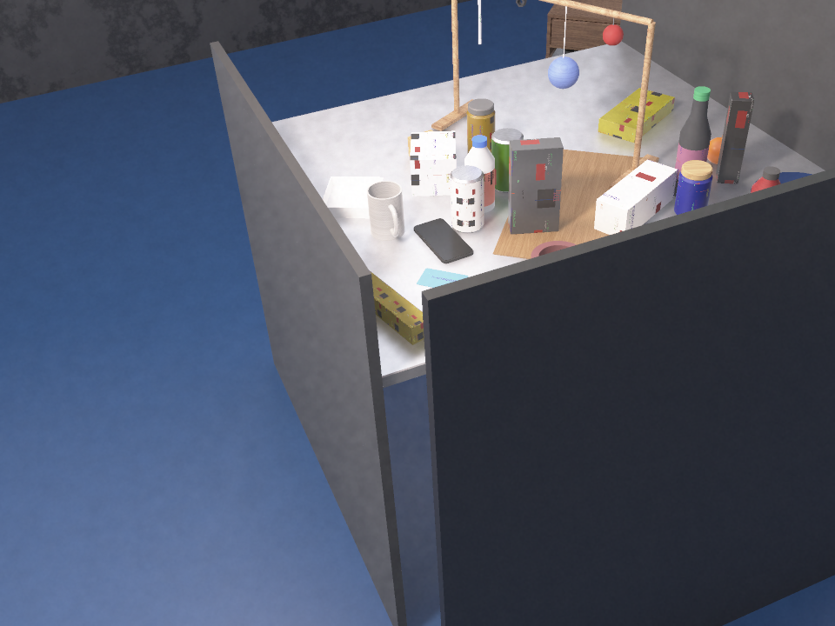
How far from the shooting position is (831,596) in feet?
6.646

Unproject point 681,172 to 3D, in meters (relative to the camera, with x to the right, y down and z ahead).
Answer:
(0.518, -0.275, 1.792)

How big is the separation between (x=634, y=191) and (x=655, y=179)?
6.5 centimetres

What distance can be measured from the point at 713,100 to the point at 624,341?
46.21 inches

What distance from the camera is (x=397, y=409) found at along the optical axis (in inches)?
100.09

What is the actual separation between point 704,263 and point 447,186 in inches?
30.65

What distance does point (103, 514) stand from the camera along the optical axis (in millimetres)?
2307

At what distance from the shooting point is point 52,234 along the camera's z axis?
10.914ft

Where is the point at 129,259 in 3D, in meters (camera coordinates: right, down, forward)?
(-1.002, -0.186, 3.177)

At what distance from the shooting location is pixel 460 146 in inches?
83.11

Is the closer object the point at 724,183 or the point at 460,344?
the point at 460,344

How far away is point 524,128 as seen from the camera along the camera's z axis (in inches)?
85.19

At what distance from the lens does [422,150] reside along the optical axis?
1924mm

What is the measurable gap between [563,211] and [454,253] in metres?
0.267

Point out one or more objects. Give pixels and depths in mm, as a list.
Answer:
- tray (349, 196): 1961 mm
- bottle (695, 132): 1798 mm

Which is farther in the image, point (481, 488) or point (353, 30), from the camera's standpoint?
point (353, 30)

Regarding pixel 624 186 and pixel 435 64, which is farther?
pixel 435 64

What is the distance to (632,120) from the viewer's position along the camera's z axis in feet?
6.868
